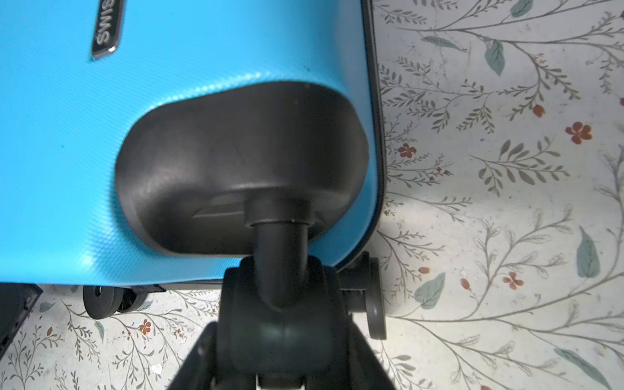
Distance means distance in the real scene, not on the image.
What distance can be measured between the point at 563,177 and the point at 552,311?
0.321ft

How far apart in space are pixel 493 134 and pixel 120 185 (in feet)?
0.94

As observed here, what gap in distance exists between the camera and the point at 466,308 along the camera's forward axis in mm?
243

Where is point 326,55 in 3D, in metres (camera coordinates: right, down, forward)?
(0.003, -0.035, 0.073)

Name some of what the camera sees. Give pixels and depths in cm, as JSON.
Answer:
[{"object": "bright blue hard-shell plastic suitcase", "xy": [29, 132], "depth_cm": 9.3}]

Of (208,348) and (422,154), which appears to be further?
(422,154)

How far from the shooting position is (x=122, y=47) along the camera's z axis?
8.4 cm

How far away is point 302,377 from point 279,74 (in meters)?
0.07

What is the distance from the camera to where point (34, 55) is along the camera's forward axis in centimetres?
10.0

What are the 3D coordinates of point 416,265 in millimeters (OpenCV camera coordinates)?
(89, 57, 256)

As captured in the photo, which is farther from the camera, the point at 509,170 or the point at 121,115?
the point at 509,170

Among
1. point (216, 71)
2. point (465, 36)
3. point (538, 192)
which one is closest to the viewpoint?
point (216, 71)

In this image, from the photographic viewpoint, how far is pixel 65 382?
32.4 cm

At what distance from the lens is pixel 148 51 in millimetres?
79

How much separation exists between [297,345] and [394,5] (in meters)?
0.34

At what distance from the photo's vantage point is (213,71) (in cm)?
7.1

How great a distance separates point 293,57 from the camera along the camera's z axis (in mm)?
69

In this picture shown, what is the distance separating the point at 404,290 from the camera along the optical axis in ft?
0.84
